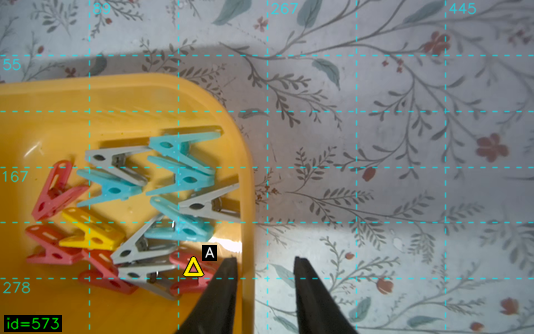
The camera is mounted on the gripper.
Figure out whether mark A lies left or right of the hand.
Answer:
Left for mark A.
